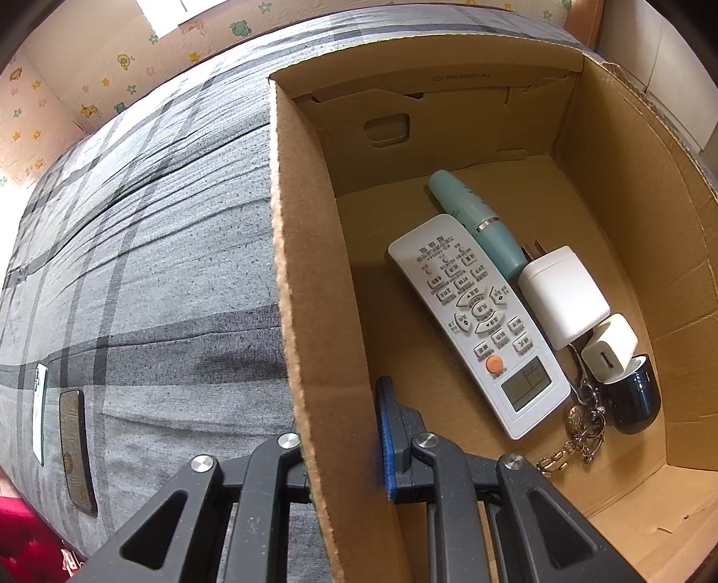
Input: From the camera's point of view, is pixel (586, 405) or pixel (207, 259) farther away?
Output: Pixel (207, 259)
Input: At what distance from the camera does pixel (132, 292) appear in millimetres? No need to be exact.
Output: 234mm
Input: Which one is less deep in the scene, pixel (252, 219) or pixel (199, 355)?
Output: Pixel (199, 355)
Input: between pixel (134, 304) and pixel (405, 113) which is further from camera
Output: Pixel (134, 304)
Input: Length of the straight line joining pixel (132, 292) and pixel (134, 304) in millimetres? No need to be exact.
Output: 17mm
